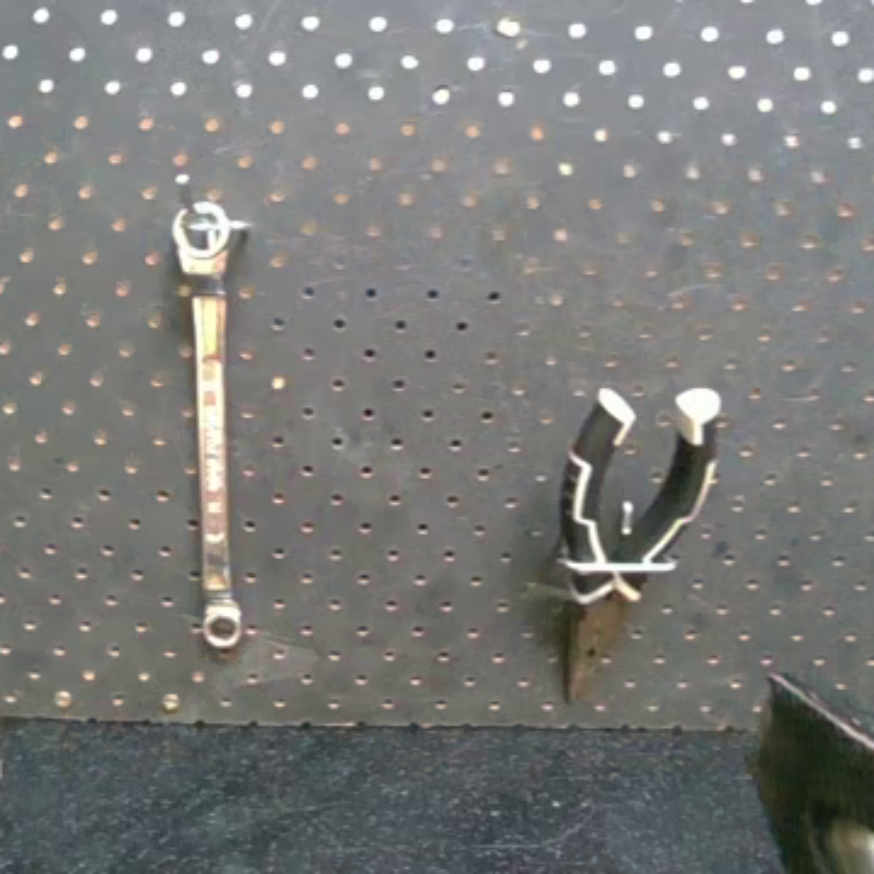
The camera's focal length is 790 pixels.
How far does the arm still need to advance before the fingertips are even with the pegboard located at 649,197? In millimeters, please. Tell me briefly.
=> 268 millimetres ahead.
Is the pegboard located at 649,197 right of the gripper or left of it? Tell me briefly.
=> Hmm, right.
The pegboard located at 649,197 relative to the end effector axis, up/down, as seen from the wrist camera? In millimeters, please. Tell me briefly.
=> About 19 millimetres up.
